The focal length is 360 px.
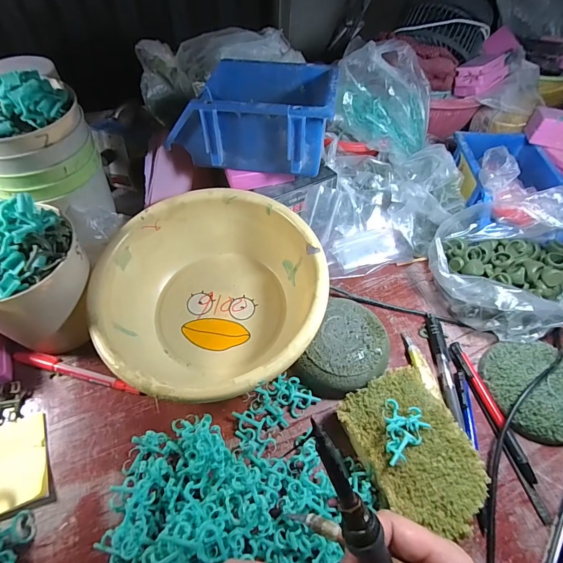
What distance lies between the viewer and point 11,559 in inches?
10.93

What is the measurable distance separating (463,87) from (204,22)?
0.875 meters

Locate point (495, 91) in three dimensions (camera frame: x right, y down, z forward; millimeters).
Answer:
(327, -290, 542)

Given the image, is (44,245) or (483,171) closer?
(44,245)

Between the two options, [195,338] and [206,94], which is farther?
[206,94]

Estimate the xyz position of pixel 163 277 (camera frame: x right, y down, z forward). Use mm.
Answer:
(-140, -5, 421)

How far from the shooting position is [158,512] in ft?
0.963

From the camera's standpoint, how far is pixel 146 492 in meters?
0.288

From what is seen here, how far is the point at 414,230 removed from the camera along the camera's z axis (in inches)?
18.66

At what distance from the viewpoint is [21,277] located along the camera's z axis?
0.295m

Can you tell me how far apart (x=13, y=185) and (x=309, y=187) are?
30.1 centimetres

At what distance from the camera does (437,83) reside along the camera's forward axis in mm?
592

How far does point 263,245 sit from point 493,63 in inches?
18.66

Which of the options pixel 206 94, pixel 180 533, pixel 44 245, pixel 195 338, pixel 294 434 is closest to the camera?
pixel 180 533

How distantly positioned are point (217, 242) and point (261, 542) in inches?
12.09

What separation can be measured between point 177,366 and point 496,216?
434 mm

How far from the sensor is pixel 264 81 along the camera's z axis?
41.7 cm

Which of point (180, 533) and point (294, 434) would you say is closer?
point (180, 533)

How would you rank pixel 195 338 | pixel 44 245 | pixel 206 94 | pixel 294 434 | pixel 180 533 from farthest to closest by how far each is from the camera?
pixel 206 94 → pixel 195 338 → pixel 294 434 → pixel 44 245 → pixel 180 533

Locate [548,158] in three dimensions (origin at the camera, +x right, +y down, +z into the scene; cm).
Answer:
(38.2, -17.5, 50.8)

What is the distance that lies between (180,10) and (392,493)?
128.4 cm

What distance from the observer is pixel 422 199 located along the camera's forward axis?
44.7 centimetres

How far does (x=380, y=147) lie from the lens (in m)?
0.501
